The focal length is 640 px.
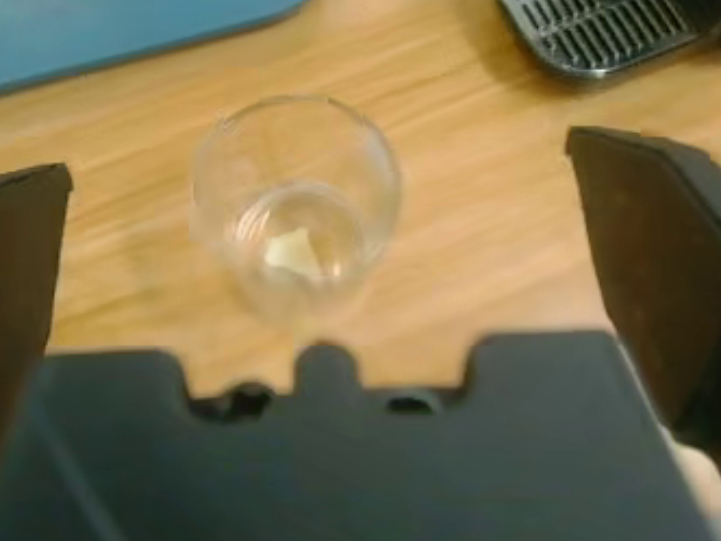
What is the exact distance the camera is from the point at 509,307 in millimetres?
293

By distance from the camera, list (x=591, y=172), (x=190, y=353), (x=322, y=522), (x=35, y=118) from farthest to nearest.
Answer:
(x=35, y=118)
(x=190, y=353)
(x=591, y=172)
(x=322, y=522)

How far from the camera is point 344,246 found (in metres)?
0.29

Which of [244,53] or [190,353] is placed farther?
[244,53]

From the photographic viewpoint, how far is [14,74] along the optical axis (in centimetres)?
29.5

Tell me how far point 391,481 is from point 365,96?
0.929 feet

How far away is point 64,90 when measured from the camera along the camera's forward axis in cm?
30.5

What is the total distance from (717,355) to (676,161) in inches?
1.06

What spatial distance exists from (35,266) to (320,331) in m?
0.19

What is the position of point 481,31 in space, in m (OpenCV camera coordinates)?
(0.062, -0.122, 0.326)

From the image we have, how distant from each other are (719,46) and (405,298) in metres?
0.20

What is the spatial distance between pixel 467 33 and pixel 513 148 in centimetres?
6.6

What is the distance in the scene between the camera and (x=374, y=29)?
0.32 m

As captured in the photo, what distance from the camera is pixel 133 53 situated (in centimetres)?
30.3

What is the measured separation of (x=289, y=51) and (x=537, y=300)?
6.68 inches

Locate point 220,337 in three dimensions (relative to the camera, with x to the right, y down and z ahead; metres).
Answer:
(-0.061, 0.029, 0.282)

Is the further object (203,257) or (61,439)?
(203,257)

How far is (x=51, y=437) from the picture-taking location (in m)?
0.05

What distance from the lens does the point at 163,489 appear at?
0.05m

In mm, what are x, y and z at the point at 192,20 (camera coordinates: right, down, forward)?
(-86, -128, 316)

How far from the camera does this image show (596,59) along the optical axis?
300 mm

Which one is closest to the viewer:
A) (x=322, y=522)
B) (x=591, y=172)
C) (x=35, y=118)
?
(x=322, y=522)

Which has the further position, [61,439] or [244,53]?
[244,53]
